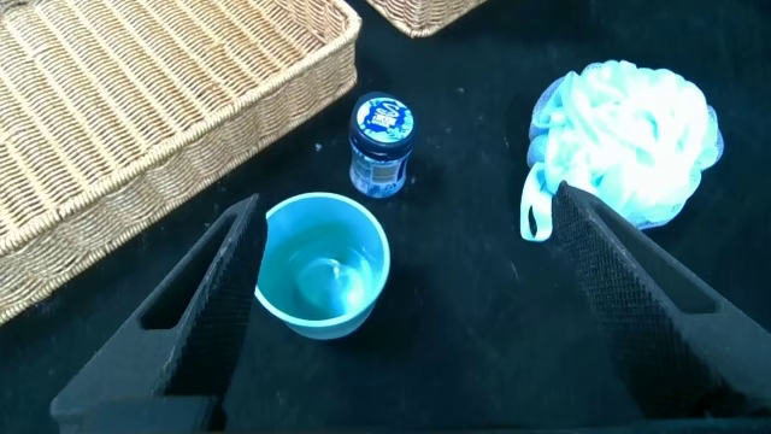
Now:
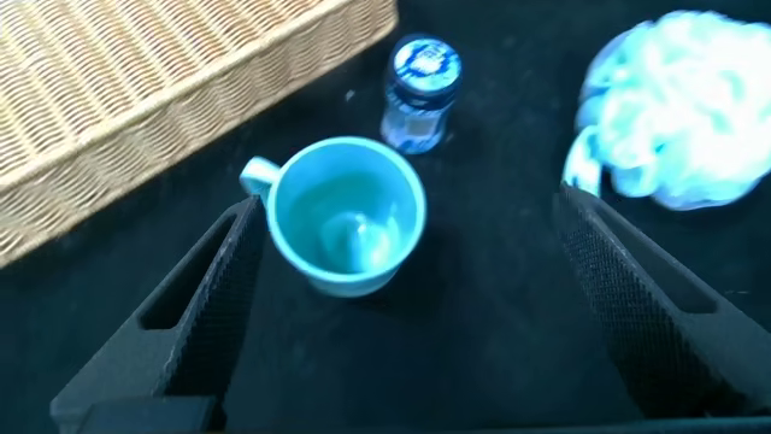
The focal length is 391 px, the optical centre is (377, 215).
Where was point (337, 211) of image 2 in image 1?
[311, 259]
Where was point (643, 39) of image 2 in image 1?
[573, 86]
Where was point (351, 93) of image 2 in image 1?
[319, 145]
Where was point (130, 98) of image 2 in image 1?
[107, 163]
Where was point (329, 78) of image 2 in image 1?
[297, 134]
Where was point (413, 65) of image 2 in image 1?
[372, 121]
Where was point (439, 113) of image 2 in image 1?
[399, 162]
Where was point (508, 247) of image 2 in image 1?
[475, 279]
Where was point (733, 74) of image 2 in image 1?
[649, 113]
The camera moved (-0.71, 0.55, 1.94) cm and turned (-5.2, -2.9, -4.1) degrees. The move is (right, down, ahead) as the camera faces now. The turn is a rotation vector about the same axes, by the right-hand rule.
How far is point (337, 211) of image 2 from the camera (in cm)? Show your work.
In image 1: (311, 259)
Lens distortion: small
Without the rotation = (311, 259) rotated by (5.2, 2.9, 4.1) degrees = (330, 219)
Disparity in y = 219 - 211 = 8 px, too small to triangulate
Estimated depth ≈ 28.3 cm
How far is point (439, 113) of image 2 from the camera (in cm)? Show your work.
In image 1: (399, 162)
Lens distortion: small
Without the rotation = (399, 162) rotated by (5.2, 2.9, 4.1) degrees = (425, 127)
Disparity in x = 425 - 439 = -14 px
Pixels from centre = 425 - 377 = 48 px
Depth = (focal length * move right - pixels from centre * move ahead) / disparity = (391 * (-0.71) - 48 * 1.94) / (-14) = (-277.61 - 93.12) / (-14) = -370.73 / (-14) = 26.5 cm
